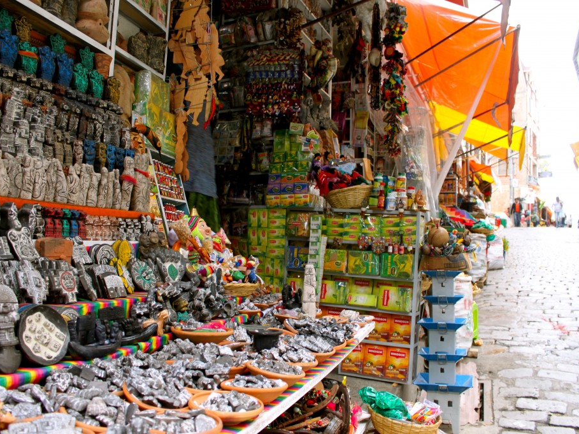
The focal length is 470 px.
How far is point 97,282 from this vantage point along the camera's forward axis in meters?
2.51

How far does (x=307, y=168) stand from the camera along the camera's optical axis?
5.17m

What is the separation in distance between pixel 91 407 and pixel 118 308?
871mm

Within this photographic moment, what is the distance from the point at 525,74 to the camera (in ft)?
115

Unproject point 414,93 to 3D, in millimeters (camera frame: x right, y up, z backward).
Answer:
(1931, 1897, -7233)

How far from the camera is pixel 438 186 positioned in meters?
7.44

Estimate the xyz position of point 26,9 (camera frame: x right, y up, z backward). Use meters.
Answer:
(-1.60, 1.26, -2.85)

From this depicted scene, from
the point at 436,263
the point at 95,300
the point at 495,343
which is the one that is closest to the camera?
the point at 95,300

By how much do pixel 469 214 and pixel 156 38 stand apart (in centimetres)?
949

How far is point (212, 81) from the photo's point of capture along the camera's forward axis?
158 inches

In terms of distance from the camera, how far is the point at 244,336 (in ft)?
8.28

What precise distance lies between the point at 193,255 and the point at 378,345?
240cm

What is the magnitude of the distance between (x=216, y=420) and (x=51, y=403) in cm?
53

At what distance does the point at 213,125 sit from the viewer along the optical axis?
18.0ft

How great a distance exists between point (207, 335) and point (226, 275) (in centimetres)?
122

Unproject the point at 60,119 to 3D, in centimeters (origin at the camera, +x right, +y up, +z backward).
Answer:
(-139, 59, -284)

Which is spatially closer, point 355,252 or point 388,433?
point 388,433

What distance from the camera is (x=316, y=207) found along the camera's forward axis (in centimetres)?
523

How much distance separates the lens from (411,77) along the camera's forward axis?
7.29 metres

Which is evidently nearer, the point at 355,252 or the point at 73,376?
the point at 73,376

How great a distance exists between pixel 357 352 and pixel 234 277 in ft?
6.40

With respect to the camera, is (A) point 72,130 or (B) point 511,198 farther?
(B) point 511,198

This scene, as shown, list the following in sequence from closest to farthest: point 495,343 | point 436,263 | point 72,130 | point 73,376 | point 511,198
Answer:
point 73,376
point 72,130
point 436,263
point 495,343
point 511,198
